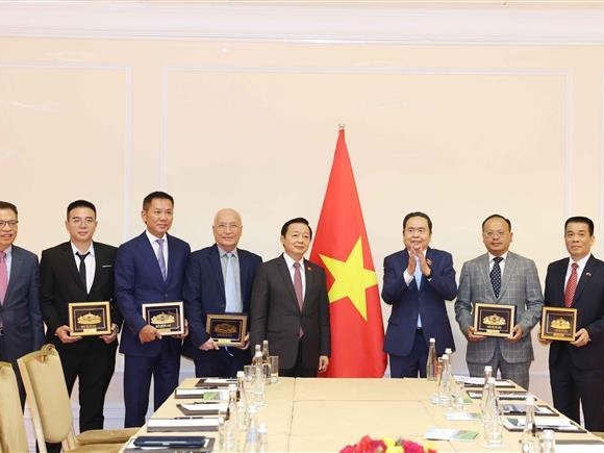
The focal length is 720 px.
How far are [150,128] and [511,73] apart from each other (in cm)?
303

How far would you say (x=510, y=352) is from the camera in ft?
15.9

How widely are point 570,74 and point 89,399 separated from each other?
454 cm

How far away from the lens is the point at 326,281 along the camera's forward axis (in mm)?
5259

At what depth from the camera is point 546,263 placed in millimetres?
5966

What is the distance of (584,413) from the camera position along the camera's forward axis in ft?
15.6

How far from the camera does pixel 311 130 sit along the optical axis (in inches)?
235

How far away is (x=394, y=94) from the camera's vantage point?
6009 mm

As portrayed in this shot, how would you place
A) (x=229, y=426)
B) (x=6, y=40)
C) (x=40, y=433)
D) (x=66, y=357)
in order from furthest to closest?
(x=6, y=40) → (x=66, y=357) → (x=40, y=433) → (x=229, y=426)

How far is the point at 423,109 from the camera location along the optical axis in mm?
6003

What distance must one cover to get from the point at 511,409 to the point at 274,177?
10.4ft

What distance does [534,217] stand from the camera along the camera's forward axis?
598 centimetres

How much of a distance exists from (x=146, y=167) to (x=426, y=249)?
2.39 metres

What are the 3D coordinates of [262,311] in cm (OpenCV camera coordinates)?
(-26, 56, 471)

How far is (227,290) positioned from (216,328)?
14.9 inches

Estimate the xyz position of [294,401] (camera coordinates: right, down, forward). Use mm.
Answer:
(-38, 851, 3504)

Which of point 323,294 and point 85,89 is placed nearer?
point 323,294

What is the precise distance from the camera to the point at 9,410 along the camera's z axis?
2.97 meters

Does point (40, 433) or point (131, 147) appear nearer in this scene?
point (40, 433)

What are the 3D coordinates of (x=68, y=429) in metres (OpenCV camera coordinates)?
(-1.18, 1.03, 3.63)

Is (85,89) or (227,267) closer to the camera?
(227,267)

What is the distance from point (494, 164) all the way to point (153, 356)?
3.17m

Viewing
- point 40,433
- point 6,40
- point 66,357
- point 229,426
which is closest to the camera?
point 229,426
